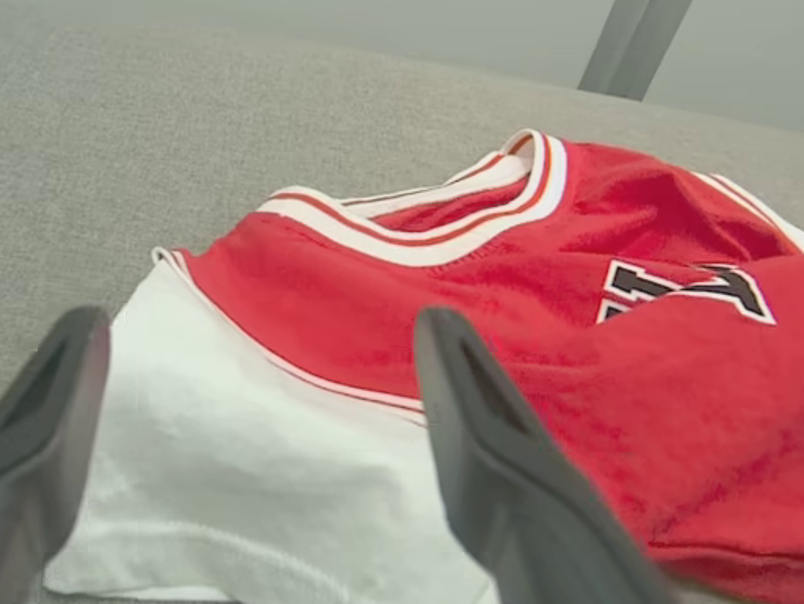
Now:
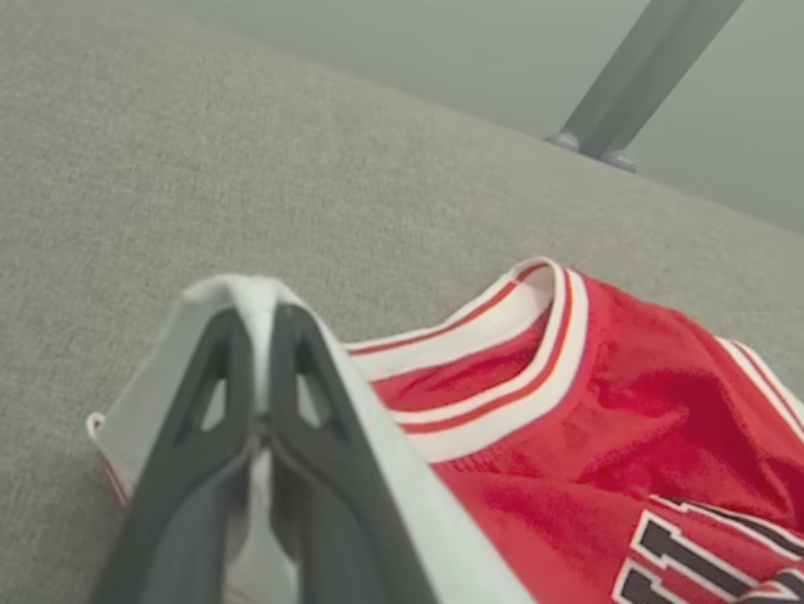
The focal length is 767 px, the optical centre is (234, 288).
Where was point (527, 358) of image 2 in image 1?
[515, 194]
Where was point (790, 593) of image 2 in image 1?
[722, 281]
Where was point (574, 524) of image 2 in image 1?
[554, 279]
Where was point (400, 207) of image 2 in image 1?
[400, 118]
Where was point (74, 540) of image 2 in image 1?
hidden
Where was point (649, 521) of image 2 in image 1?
[618, 267]
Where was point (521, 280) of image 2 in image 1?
[510, 153]
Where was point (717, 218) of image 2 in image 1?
[703, 116]
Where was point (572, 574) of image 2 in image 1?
[559, 316]
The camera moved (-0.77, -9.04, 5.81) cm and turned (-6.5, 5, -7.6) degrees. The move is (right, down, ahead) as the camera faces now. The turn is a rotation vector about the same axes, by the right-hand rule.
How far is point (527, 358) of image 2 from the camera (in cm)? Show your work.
In image 1: (515, 194)
Lens distortion: small
With the camera's turn undone = (515, 194) rotated by (6.5, -5, 7.6) degrees = (461, 142)
Disparity in y = 142 - 358 = -216 px
Pixels from centre = 142 - 288 = -146 px
Depth = (focal length · move down - pixels from centre · move ahead) / disparity = (767 · (-9.04) - (-146) · 5.81) / (-216) = (-6933.68 - (-848.26)) / (-216) = -6085.42 / (-216) = 28.2 cm
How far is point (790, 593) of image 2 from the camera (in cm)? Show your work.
In image 1: (722, 281)
Lens distortion: too large to triangulate
Depth by eye ≈ 19.0 cm
